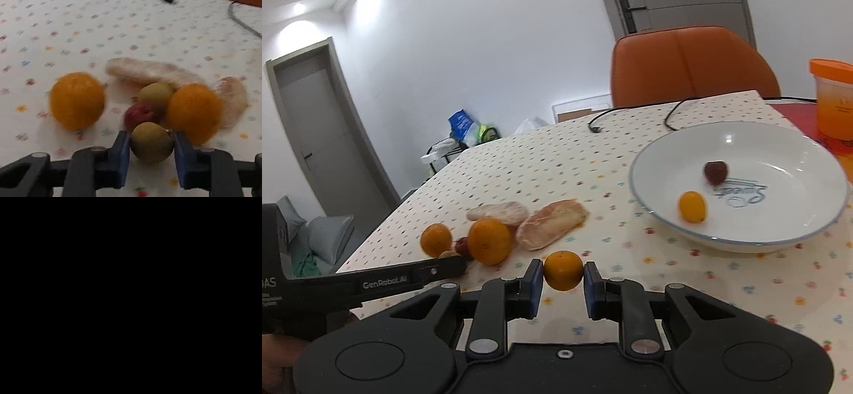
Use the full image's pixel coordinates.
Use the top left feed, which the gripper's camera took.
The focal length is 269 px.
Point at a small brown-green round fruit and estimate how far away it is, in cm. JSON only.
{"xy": [152, 143], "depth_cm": 14.2}
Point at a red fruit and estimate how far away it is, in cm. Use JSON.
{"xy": [142, 115], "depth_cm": 18.2}
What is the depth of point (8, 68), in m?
0.208
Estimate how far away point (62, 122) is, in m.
0.165
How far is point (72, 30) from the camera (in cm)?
29.2
